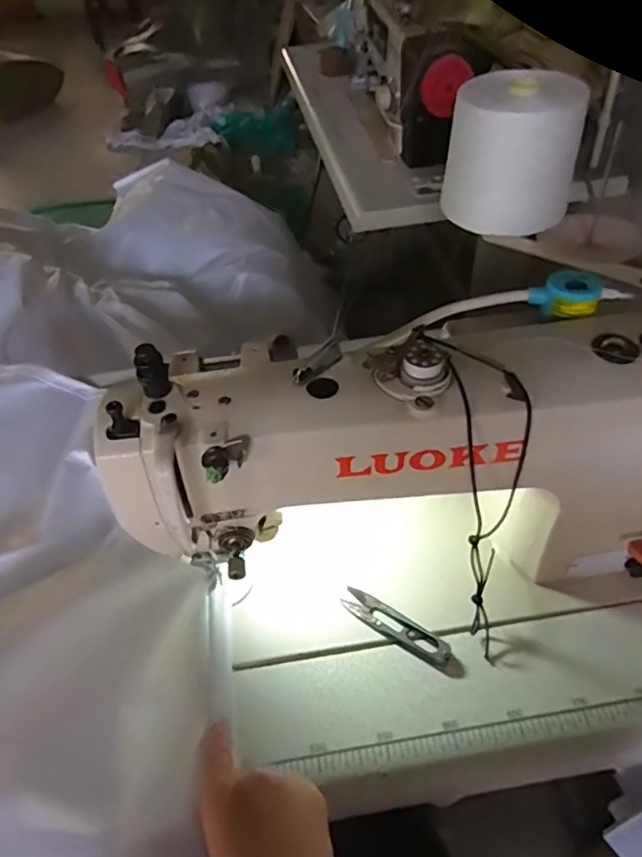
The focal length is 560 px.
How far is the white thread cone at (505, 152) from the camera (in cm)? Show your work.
Edge pixels: (514, 69), (514, 236)
Physical size ≈ 21.4 cm
Apparent size = 236 - 69 = 167 px
Depth = focal length * physical size / apparent size = 560 * 21.4 / 167 = 71.8 cm
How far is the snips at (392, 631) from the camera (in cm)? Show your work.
Edge pixels: (347, 591), (453, 657)
Physical size ≈ 10.6 cm
Apparent size = sqrt((453 - 347)^2 + (657 - 591)^2) = 125 px
Depth = focal length * physical size / apparent size = 560 * 10.6 / 125 = 47.5 cm
